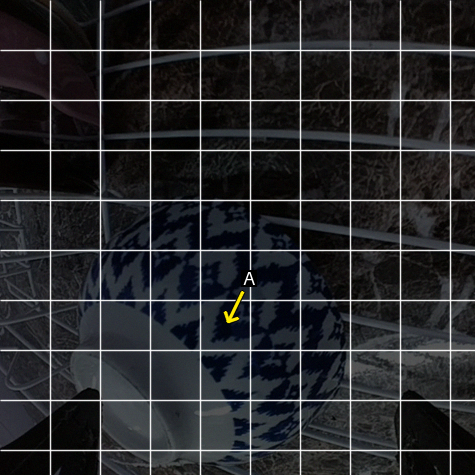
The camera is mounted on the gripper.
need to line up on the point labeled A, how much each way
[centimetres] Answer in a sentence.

Lining up the fingers on the point labeled A means moving them 0.6 cm left and 2.8 cm up.

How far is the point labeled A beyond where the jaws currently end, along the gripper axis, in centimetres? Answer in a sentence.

Along the gripper's pointing direction, the point labeled A lies ahead of the fingertips by 1.1 cm.

